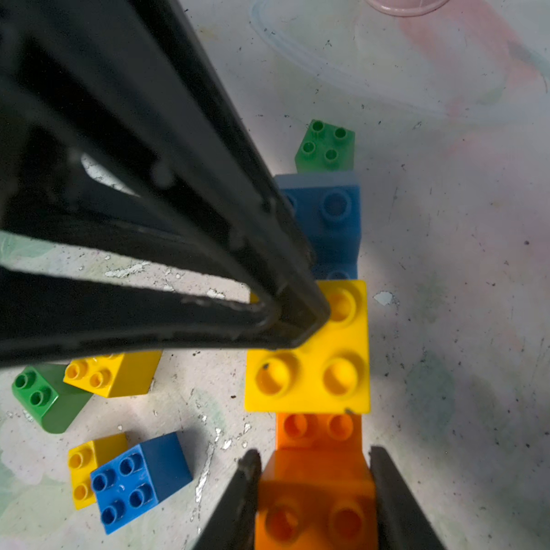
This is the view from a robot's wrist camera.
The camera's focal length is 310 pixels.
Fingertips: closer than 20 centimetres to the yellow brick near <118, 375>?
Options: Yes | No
Yes

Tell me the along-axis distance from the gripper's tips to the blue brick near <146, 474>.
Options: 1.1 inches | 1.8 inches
1.8 inches

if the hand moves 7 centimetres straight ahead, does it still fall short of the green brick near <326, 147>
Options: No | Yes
Yes

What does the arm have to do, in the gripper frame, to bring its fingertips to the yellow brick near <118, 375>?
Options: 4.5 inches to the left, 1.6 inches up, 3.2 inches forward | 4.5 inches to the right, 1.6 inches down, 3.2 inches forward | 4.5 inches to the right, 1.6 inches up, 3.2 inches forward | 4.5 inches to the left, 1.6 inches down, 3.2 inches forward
4.5 inches to the left, 1.6 inches down, 3.2 inches forward

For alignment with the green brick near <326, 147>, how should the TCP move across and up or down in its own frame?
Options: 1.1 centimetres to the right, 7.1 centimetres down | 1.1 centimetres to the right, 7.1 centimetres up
1.1 centimetres to the right, 7.1 centimetres up

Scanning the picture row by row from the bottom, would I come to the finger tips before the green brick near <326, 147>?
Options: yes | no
yes

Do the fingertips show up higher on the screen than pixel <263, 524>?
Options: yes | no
yes

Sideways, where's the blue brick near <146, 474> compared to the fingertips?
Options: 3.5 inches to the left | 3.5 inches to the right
3.5 inches to the left

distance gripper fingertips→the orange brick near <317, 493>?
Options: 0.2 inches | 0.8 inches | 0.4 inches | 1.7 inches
0.8 inches

